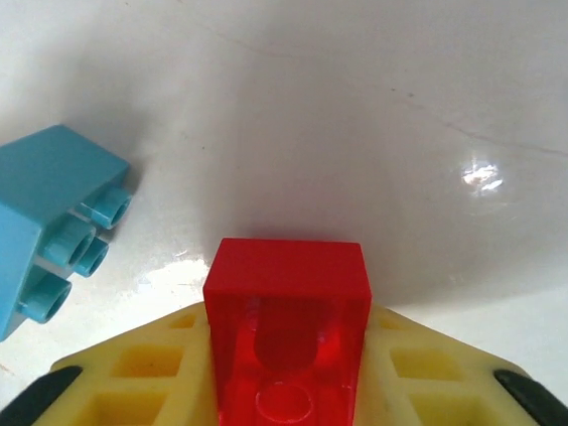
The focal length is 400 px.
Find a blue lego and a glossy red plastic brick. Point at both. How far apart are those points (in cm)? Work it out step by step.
Blue lego: pixel (40, 194), depth ≈ 7.0 cm
Glossy red plastic brick: pixel (289, 302), depth ≈ 7.4 cm
Offset across the image ≈ 4.9 cm
Depth offset = 7.4 - 7.0 = 0.4 cm
Total distance = √(offset across the image² + depth offset²) = √(4.9² + 0.4²) = 4.9 cm
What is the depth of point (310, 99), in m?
0.083
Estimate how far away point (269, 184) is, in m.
0.092
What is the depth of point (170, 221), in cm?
9.8
